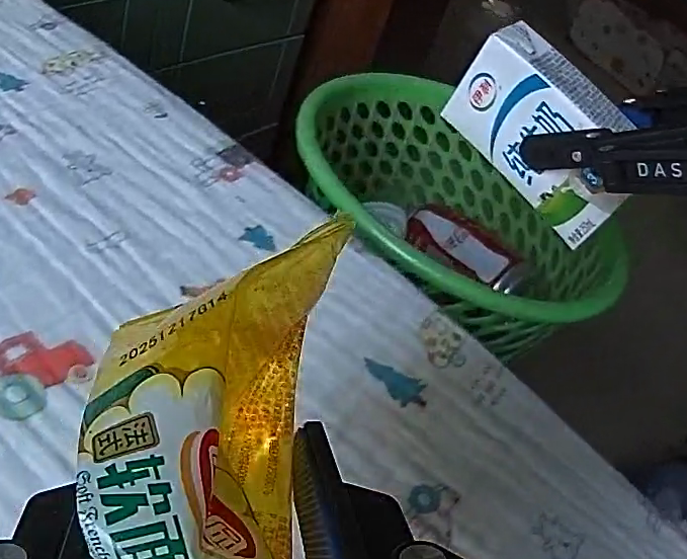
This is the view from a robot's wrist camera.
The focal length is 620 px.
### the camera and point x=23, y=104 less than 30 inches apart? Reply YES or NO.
YES

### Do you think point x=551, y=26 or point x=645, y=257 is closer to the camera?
It looks like point x=645, y=257 is nearer.

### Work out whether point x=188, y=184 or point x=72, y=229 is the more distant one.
Point x=188, y=184 sits farther back.

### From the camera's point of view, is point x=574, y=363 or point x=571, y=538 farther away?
point x=574, y=363

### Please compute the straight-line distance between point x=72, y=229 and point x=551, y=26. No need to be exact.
approx 170 inches

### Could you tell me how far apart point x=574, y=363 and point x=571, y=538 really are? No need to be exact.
Approximately 57 inches.

